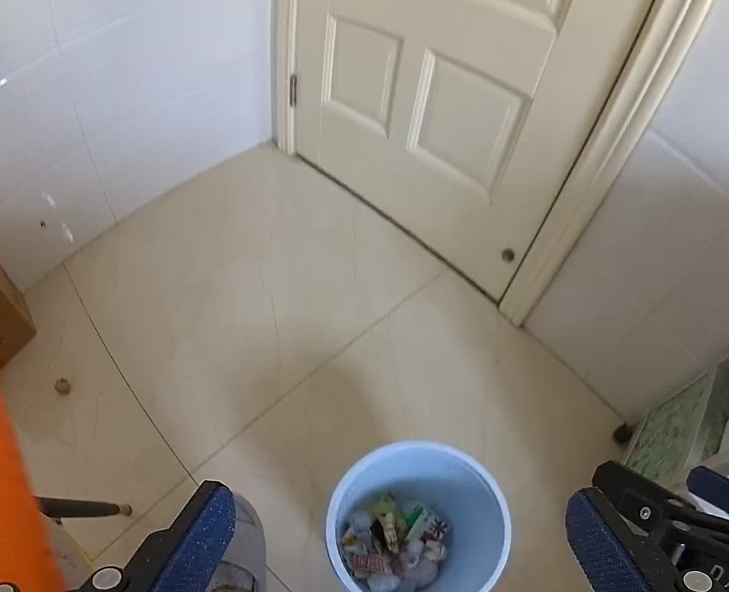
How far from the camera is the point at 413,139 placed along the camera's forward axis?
928 millimetres

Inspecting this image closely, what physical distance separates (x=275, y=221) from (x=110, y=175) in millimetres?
449

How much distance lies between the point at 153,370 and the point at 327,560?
1.663 ft

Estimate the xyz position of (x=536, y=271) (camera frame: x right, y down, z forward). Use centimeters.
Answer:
(35.9, -5.8, 87.7)

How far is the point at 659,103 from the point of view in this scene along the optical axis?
19.81 inches

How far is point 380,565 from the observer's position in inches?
24.16

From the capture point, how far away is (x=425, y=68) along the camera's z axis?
2.581ft

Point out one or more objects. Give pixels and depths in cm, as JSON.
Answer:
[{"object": "white panelled door", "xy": [432, 57], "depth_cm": 76.3}]

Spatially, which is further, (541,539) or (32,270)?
(32,270)

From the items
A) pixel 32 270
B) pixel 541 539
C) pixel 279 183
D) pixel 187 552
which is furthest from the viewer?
pixel 279 183

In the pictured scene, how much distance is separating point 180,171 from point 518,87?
877mm

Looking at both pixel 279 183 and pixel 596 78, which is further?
pixel 279 183

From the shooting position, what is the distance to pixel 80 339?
0.836 metres

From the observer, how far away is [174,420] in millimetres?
768

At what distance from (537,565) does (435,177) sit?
84.1cm

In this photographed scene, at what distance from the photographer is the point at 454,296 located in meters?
1.021

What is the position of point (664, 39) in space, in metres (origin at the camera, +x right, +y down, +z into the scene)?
(0.408, -0.391, 0.441)

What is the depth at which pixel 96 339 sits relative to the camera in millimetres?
843
